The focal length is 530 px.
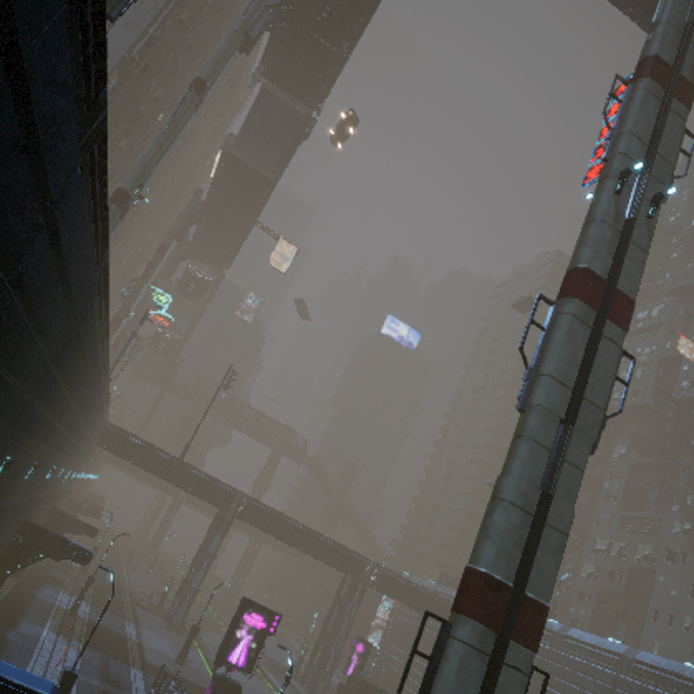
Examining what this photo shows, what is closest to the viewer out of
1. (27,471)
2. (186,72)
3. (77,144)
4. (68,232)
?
(77,144)

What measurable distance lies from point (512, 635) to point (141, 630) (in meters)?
32.4

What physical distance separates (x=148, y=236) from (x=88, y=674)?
65298 millimetres

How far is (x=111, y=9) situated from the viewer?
12221mm

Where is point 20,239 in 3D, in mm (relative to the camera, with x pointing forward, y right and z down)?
(6424, -4222, -1386)

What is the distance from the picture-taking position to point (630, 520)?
63.1 metres

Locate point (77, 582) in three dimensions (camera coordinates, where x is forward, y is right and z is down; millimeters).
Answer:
(39125, -21747, 18917)

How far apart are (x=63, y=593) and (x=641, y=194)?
39.5m

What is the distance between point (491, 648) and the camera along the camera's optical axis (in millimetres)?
12166

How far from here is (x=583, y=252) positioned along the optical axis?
16.5 meters

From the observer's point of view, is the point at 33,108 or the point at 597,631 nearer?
the point at 33,108

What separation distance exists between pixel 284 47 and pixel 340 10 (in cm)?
585

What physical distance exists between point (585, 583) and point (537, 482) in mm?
57464

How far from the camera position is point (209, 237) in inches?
2492

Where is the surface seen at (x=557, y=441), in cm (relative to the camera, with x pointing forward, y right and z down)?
(1449, 534, 250)

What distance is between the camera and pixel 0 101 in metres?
4.52

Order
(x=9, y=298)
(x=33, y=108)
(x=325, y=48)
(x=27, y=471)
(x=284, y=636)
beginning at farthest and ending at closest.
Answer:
1. (x=284, y=636)
2. (x=325, y=48)
3. (x=27, y=471)
4. (x=9, y=298)
5. (x=33, y=108)

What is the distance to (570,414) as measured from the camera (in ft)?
47.9

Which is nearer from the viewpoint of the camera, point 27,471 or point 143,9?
point 27,471

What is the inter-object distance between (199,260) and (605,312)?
6220 cm

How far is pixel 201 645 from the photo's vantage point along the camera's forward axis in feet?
138

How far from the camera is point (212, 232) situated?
203 feet

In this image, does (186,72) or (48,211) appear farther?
(186,72)
